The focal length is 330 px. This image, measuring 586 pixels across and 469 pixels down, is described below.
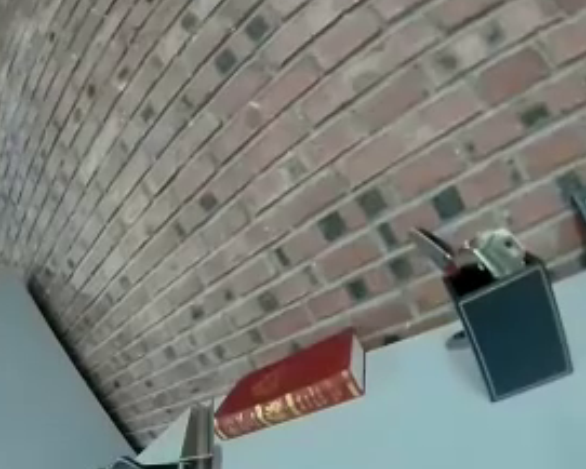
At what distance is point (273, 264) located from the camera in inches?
24.96

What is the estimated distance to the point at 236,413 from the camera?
1.552ft

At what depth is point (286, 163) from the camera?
0.590 metres

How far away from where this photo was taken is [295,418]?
449 millimetres

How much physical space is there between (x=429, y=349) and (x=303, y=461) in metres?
0.251

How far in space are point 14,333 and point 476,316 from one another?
119.2cm

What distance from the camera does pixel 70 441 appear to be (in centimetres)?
72.2

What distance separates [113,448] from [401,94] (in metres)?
1.236

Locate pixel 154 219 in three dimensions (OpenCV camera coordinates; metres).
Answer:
(-0.309, -0.046, 0.714)

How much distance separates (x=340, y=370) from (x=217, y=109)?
503 millimetres

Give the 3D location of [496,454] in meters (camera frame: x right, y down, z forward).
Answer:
(0.186, 0.170, 0.226)

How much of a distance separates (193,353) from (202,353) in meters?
0.031

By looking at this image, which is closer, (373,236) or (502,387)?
(502,387)

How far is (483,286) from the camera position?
0.286 m

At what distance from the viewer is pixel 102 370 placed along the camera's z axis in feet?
3.091

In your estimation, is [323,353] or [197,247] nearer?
[323,353]

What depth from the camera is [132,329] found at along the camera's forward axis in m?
0.827

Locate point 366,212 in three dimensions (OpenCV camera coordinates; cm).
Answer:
(11.9, -3.7, 55.8)

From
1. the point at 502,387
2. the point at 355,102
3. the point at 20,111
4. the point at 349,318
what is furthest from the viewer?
the point at 20,111

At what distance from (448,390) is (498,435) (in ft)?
0.341

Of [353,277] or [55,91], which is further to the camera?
[55,91]

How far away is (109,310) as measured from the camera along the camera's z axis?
2.791 feet

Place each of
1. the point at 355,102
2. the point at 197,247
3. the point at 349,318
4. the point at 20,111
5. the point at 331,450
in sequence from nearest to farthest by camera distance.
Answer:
the point at 331,450 < the point at 355,102 < the point at 349,318 < the point at 197,247 < the point at 20,111
